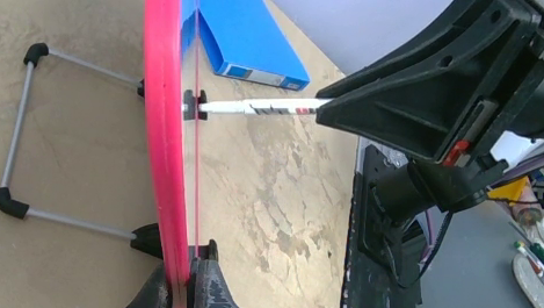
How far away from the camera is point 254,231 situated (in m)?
0.481

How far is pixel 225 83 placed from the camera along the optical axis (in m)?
0.577

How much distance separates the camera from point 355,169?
69.5 cm

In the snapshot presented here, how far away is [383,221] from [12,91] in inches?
17.99

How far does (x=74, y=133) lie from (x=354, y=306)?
1.092 feet

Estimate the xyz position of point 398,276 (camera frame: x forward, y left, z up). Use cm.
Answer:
(60.2, -14.8, -14.5)

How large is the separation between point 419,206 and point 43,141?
0.443 metres

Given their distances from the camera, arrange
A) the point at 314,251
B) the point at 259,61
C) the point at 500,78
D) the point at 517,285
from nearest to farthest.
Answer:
the point at 500,78 < the point at 314,251 < the point at 259,61 < the point at 517,285

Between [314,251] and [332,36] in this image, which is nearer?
[314,251]

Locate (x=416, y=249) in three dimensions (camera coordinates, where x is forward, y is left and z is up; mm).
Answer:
(666, -187, -125)

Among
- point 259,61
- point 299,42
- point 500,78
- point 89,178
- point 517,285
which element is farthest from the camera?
point 517,285

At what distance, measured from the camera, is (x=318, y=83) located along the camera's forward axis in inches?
29.89

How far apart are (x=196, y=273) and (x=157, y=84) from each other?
0.194ft

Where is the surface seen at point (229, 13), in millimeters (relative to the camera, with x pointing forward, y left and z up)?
(638, 56, 175)

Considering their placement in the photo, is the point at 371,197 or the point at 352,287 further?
the point at 371,197

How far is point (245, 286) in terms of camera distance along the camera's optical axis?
43.4 cm

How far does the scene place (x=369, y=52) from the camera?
0.856m

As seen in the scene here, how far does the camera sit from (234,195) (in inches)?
19.17

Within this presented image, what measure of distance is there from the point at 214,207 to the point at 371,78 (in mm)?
197

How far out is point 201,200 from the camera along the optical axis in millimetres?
451

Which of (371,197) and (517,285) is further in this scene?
(517,285)

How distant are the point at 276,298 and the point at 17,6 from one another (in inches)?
13.46

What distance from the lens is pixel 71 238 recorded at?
33.5cm
